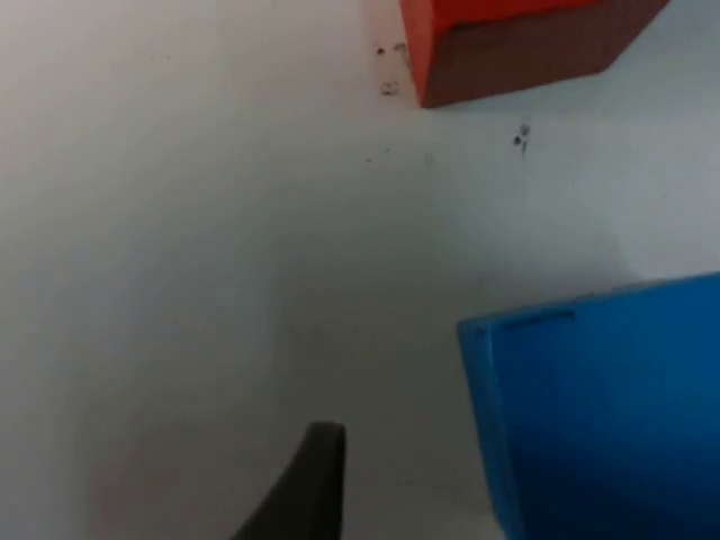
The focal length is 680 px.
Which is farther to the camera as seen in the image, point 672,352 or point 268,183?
point 268,183

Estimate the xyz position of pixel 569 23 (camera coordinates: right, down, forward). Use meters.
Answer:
(0.043, -0.054, 0.141)

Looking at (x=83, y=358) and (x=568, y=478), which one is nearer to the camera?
(x=568, y=478)

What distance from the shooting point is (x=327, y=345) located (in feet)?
0.59

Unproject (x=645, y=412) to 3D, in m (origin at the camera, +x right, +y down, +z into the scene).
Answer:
(0.052, 0.022, 0.125)

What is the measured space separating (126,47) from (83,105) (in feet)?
0.06

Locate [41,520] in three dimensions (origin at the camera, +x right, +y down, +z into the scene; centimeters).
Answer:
(-8.2, 6.0, 18.0)

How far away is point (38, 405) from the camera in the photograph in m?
0.18

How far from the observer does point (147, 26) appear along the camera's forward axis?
0.19m

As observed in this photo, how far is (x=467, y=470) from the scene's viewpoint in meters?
0.18

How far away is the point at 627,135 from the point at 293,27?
9.4 cm

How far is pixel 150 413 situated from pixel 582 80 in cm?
14.4

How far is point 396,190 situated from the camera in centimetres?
18.4

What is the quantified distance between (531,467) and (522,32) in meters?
0.09

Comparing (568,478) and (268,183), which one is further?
(268,183)

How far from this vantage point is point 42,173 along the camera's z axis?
0.19m

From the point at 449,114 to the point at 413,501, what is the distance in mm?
103

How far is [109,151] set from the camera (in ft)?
0.61

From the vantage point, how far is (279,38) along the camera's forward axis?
0.19 meters

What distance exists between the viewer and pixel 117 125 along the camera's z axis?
0.617 feet

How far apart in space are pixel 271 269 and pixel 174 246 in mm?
27
